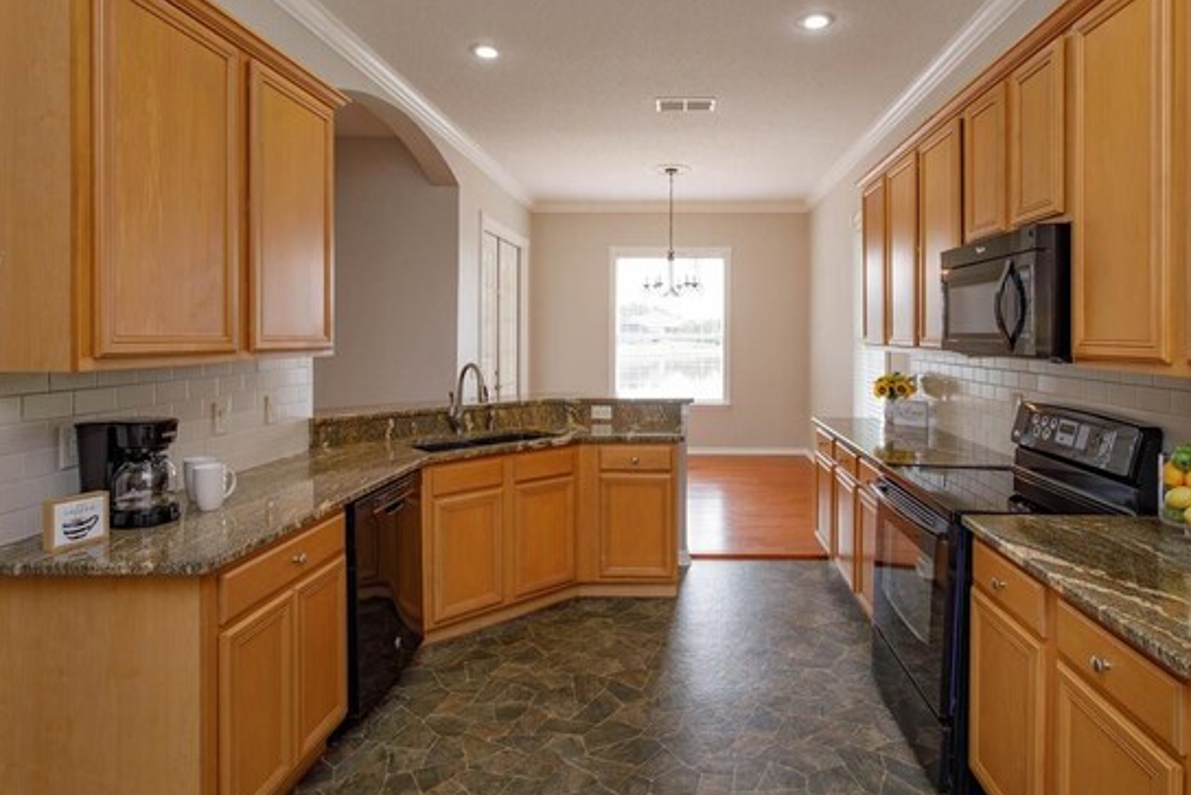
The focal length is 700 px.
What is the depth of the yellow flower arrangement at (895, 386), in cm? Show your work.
Endpoints: (872, 386), (917, 386)
Real size ≈ 26.7 cm
Size in pixels = 917 − 872 = 45 px
Depth = focal length × real size / size in pixels = 700 × 26.7 / 45 = 415.3 cm
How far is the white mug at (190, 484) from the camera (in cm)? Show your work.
Endpoints: (211, 456), (189, 501)
Real size ≈ 16.0 cm
Size in pixels = √((211 − 189)² + (501 − 456)²) = 50 px
Depth = focal length × real size / size in pixels = 700 × 16.0 / 50 = 224.0 cm
